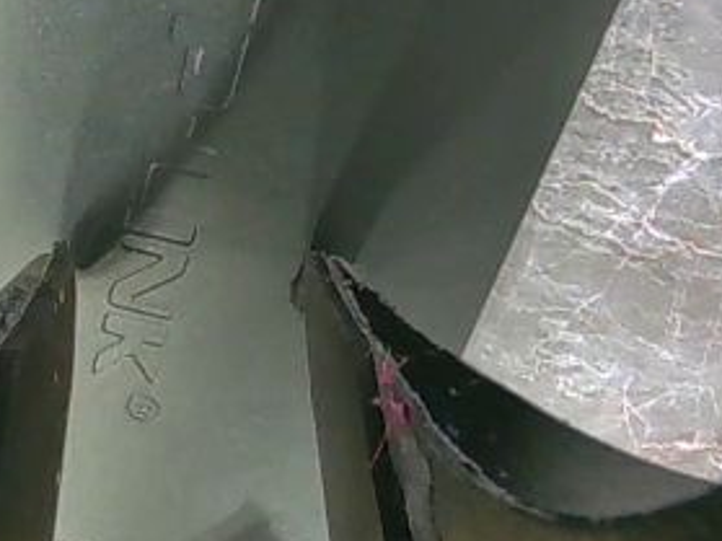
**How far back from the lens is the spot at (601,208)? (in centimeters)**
18.0 centimeters from the camera.

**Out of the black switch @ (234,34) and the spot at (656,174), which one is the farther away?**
The more distant is the spot at (656,174).

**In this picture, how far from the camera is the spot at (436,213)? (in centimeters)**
Close to 15.0 centimeters.

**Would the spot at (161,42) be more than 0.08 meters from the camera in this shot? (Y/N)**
Y

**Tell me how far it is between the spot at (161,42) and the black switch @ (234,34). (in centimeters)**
About 1.0 centimeters, straight-line.

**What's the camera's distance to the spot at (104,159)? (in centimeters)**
That's 14.2 centimeters.

